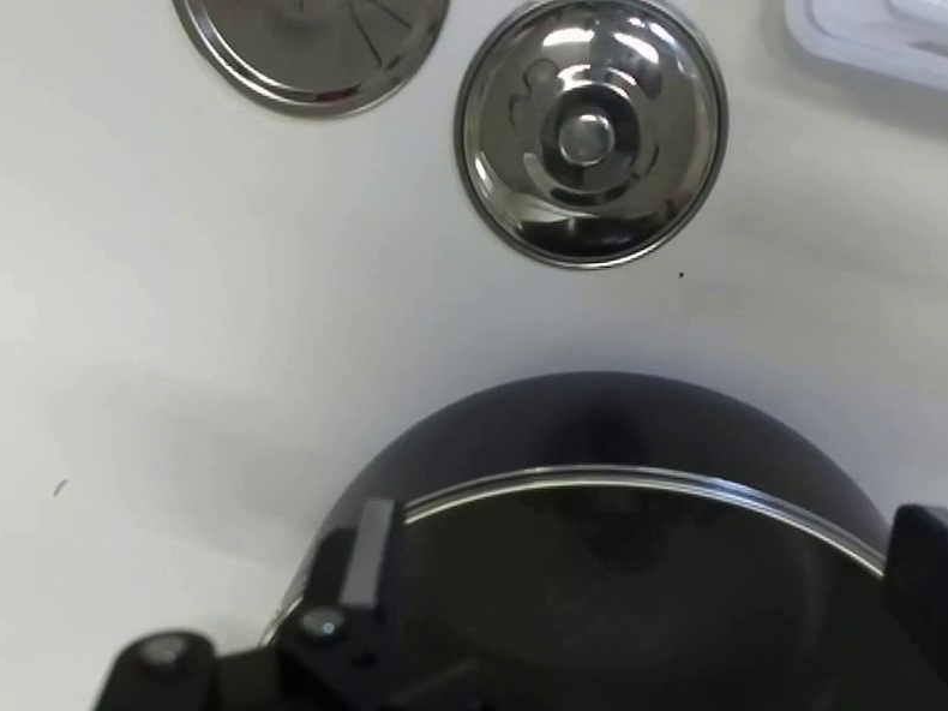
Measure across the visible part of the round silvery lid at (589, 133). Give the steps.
Physical size ≈ 9.3 cm
Opposite edges: (456, 133), (724, 133)
Apparent size = 724 - 456 = 268 px
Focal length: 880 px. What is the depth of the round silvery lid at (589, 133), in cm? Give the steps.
Distance = focal length · physical size / apparent size = 880 · 9.3 / 268 = 30.5 cm
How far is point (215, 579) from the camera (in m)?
0.419
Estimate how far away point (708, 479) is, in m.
0.241
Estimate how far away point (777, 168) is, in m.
0.307
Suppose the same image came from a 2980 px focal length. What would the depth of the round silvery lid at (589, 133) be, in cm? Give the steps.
Distance = focal length · physical size / apparent size = 2980 · 9.3 / 268 = 103.4 cm
